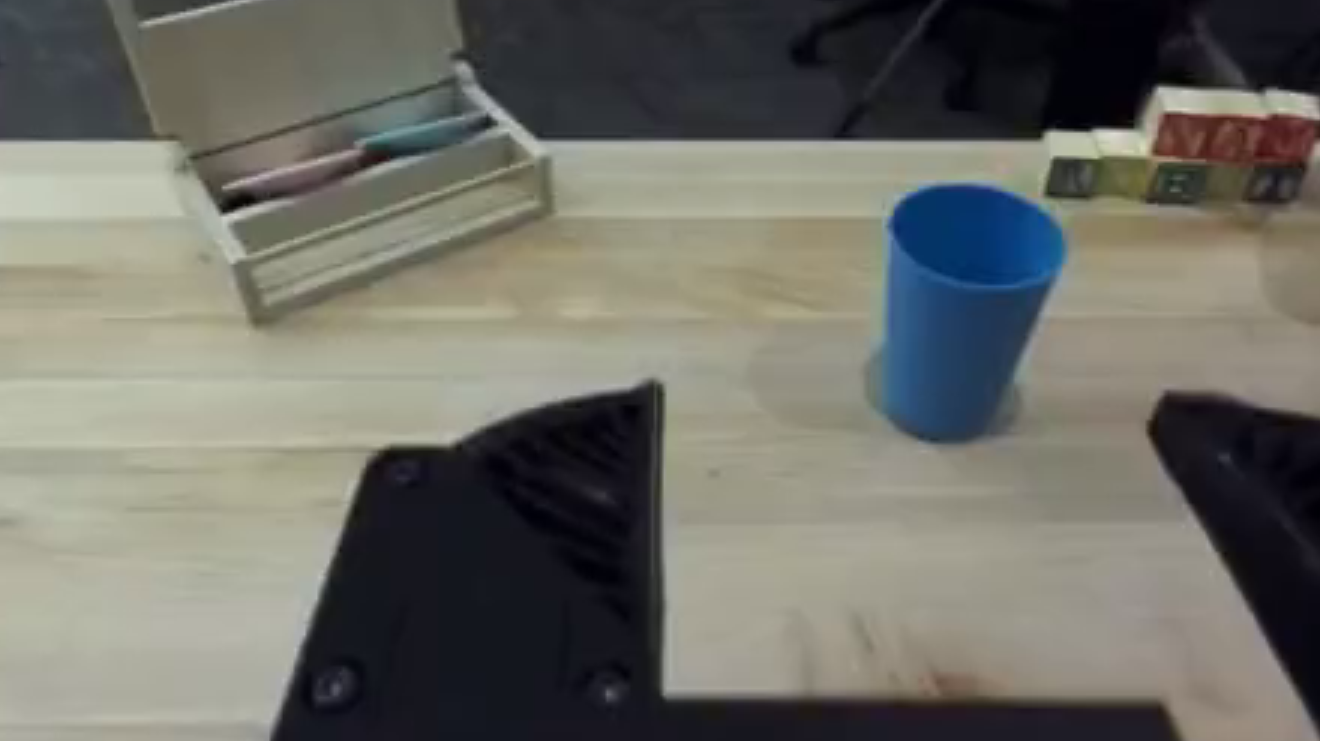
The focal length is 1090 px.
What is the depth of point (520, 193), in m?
0.65
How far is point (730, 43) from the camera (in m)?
2.79
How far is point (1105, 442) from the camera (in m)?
0.51
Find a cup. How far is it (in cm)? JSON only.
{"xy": [964, 310], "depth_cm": 44.7}
